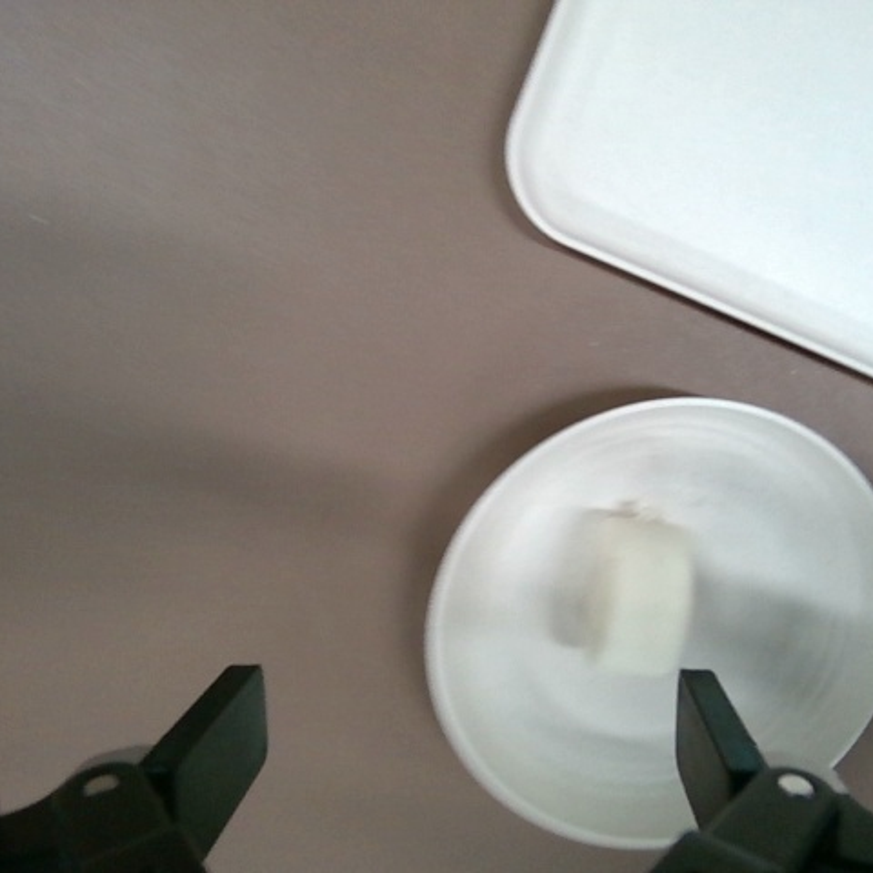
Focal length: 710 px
Give the pixel coordinates of a plate.
Answer: [781, 528]
What's the sideways correction so the jaws line up with the tray @ [799, 180]? In inches, please.
Answer: 4.7 in to the right, approximately.
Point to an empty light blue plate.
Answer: There isn't an empty light blue plate in this view.
